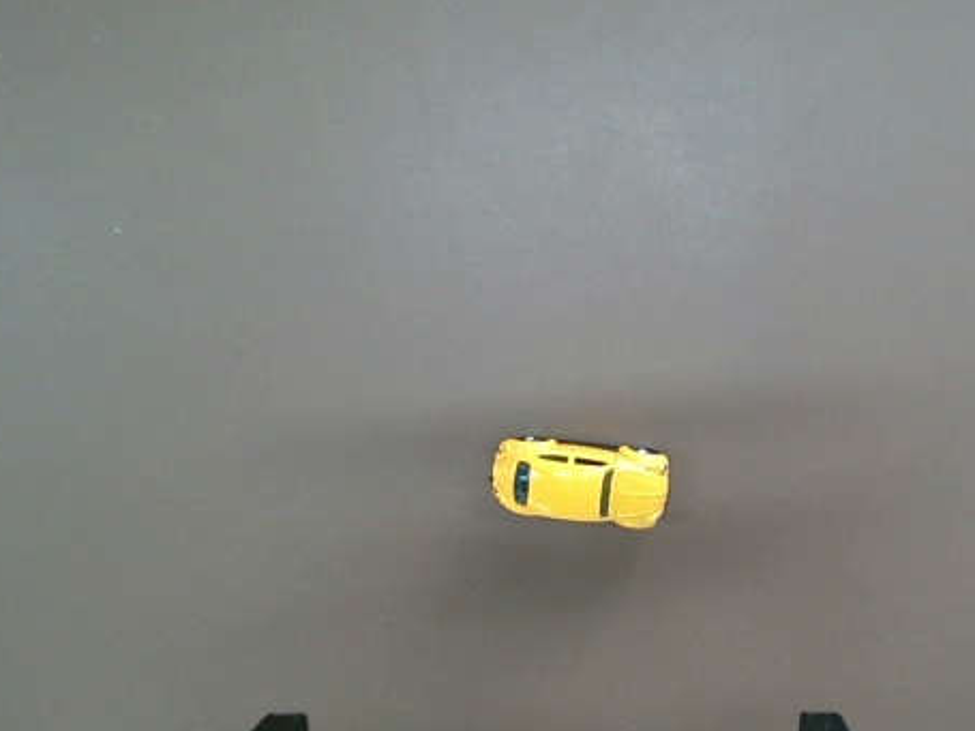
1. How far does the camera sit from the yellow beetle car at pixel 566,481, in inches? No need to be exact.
about 19 in
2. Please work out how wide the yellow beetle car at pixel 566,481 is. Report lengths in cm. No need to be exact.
about 5 cm
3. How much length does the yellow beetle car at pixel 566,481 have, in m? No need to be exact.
about 0.10 m
